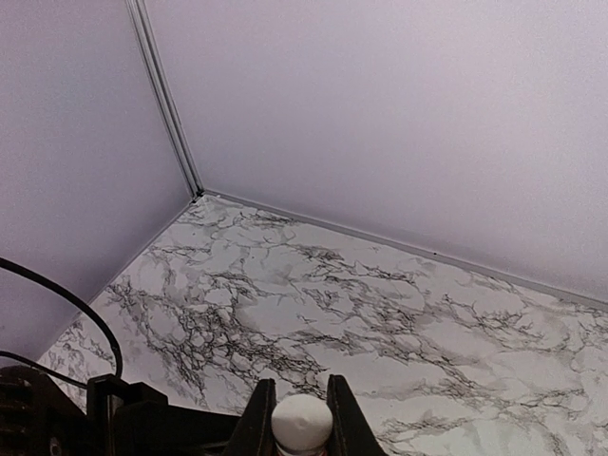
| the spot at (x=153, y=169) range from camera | 788 mm |
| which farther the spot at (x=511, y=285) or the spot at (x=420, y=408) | the spot at (x=511, y=285) |
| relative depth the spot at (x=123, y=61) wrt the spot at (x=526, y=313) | 166 mm |
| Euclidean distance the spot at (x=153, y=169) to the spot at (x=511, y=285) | 854 mm |
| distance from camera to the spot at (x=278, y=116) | 619 mm |
